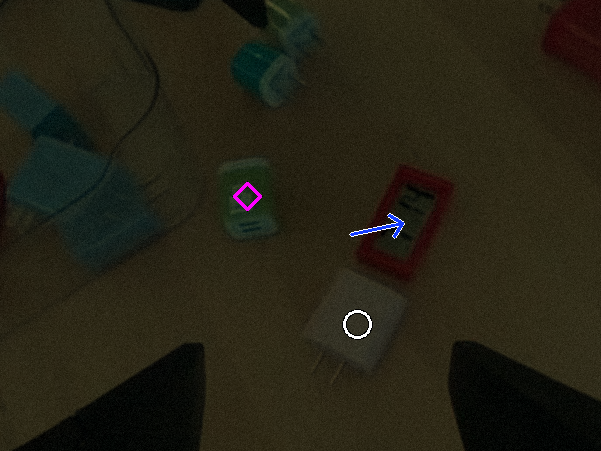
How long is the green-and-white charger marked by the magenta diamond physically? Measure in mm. I make the green-and-white charger marked by the magenta diamond about 48 millimeters.
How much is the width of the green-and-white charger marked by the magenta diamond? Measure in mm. I'd put it at 31 millimeters.
